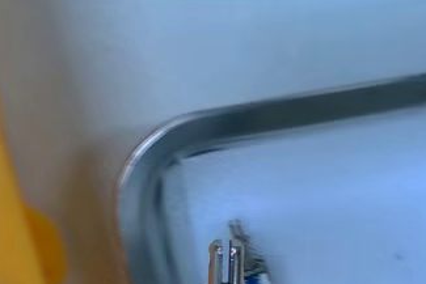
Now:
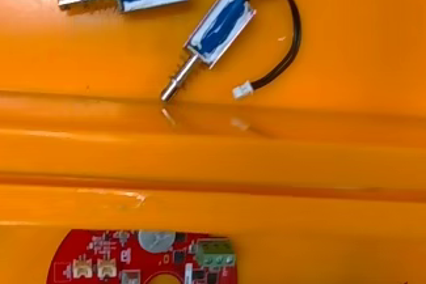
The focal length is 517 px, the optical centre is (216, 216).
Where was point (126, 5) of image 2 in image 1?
out of view
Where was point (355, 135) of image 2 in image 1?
out of view
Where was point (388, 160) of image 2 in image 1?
out of view
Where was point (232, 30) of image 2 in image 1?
out of view
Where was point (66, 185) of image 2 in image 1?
out of view
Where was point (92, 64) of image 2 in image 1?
out of view
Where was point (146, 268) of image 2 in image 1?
out of view
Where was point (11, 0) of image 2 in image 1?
out of view
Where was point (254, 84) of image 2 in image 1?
out of view
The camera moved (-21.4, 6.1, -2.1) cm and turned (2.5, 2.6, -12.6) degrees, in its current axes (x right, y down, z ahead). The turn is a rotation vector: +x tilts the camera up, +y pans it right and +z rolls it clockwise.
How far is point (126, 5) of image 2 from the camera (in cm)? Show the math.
In image 1: out of view, so can't triangulate
Estimated depth ≈ 20.6 cm
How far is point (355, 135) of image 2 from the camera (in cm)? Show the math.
In image 1: out of view, so can't triangulate
Estimated depth ≈ 20.1 cm
